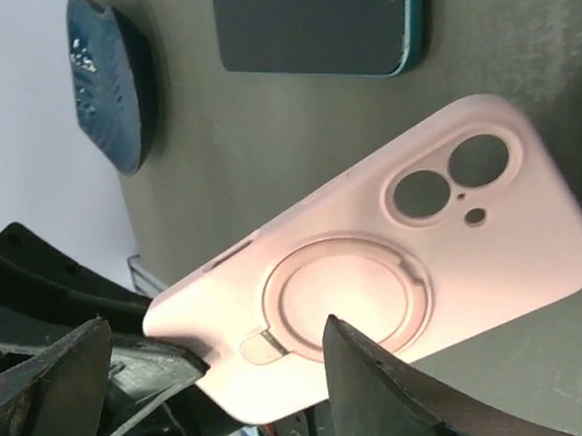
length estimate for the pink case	5.8 inches
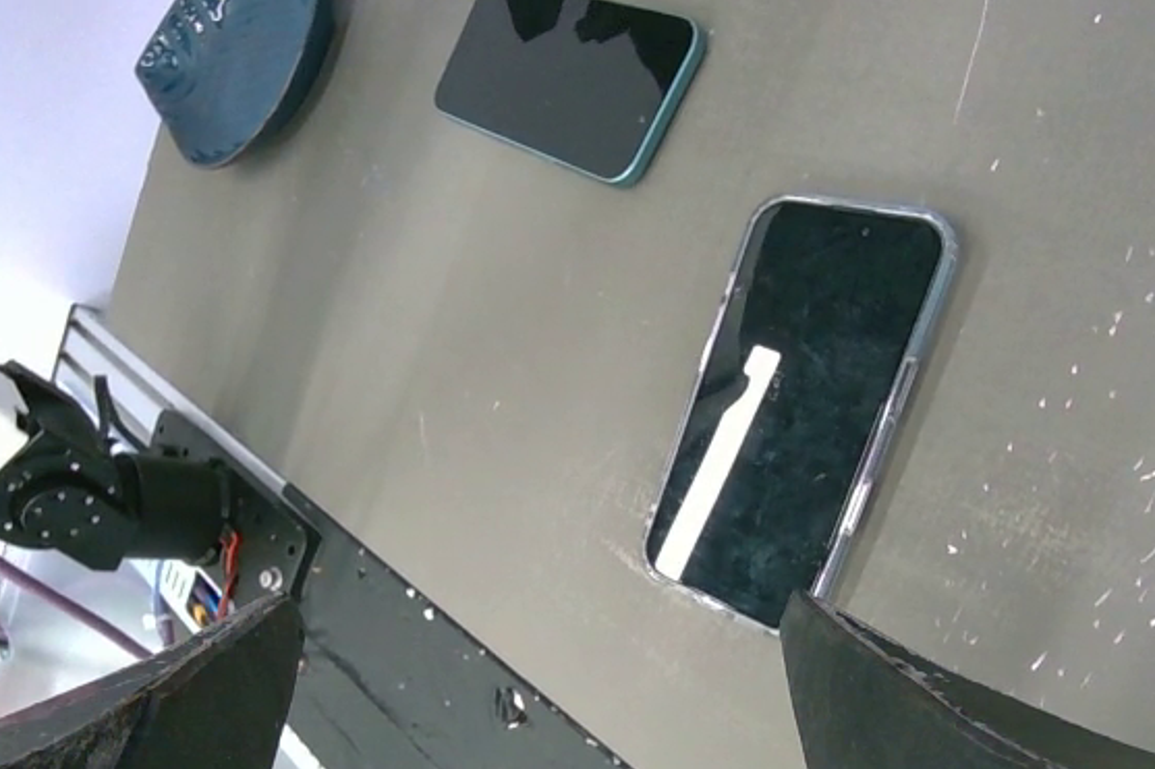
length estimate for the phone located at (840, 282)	5.8 inches
